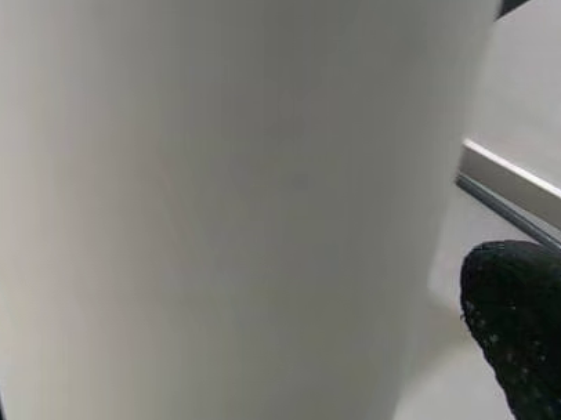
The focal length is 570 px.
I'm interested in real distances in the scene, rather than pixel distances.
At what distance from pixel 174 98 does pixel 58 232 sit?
0.016 meters

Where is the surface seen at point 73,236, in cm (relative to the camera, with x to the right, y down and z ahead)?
(-1.8, 0.2, 4.8)

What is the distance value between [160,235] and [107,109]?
0.012 metres

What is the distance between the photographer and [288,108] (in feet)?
0.148

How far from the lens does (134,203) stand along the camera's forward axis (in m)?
0.047

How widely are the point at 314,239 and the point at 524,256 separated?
51 mm

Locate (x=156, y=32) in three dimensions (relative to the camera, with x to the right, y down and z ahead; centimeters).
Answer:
(-0.9, -1.3, 4.2)

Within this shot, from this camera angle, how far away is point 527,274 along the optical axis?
0.084 m

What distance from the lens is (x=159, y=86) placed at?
43mm

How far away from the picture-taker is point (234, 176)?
0.154 ft

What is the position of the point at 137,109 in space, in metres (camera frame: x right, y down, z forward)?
(-0.011, -0.008, 0.044)

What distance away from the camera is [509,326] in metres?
0.083

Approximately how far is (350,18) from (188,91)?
0.54 inches

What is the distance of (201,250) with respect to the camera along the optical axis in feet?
0.163

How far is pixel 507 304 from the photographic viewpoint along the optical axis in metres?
0.085

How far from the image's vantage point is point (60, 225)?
4.8cm
